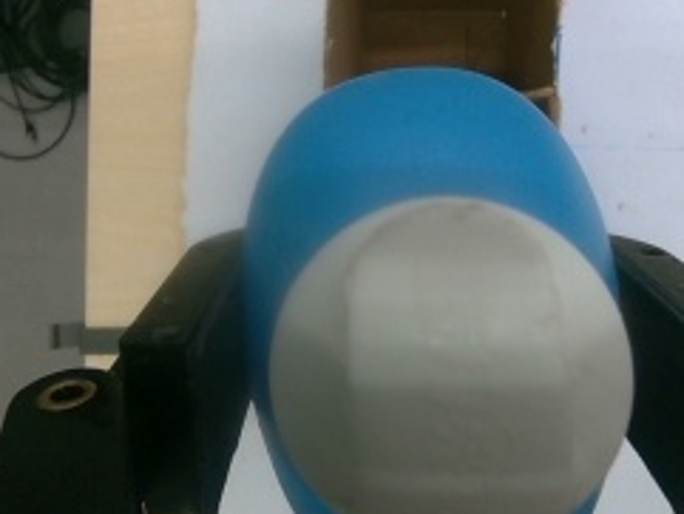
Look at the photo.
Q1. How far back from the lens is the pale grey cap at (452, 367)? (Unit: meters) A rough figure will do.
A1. ~0.07 meters

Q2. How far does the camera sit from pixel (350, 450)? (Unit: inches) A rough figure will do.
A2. ~3 inches

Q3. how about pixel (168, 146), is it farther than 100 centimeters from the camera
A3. No

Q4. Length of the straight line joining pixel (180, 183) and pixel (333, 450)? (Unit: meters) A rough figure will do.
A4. ~0.43 meters

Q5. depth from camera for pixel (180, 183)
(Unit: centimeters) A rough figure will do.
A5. ~47 centimeters

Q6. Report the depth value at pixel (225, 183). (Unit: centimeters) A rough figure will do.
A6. ~45 centimeters

